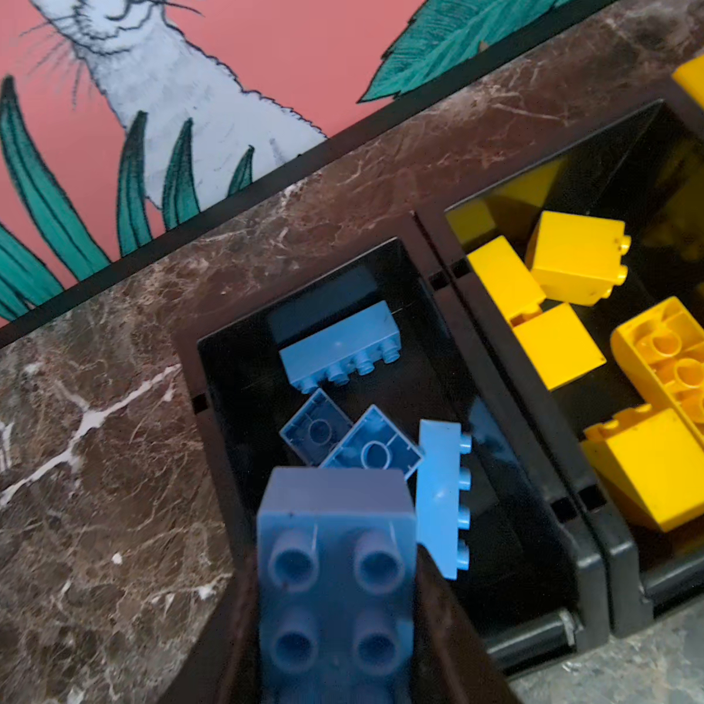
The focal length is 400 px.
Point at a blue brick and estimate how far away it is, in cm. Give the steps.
Location: (335, 535)
Opposite edges: (258, 582), (414, 582)
Size in the image = 414 - 258 = 156 px
True size ≈ 3.2 cm
Distance from the camera = focal length · true size / size in the image = 400 · 3.2 / 156 = 8.2 cm
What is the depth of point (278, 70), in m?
0.259
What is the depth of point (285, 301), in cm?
17.7
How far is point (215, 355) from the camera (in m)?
0.190
